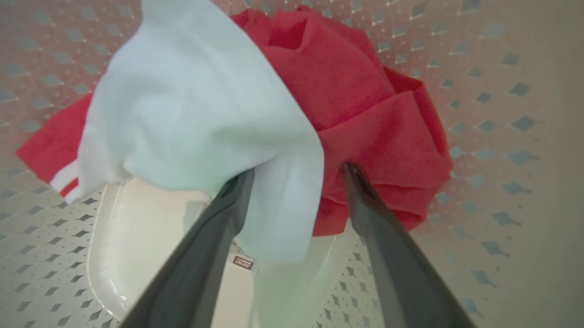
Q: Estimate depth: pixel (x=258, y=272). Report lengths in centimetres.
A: 19.5 cm
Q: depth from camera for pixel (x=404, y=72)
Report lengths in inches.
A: 5.4 in
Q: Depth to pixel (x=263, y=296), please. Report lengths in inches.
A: 7.7 in
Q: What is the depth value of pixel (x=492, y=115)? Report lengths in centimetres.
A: 11.0 cm
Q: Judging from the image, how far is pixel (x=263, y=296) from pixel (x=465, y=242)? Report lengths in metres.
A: 0.162 m
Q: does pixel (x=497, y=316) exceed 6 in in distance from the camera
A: no
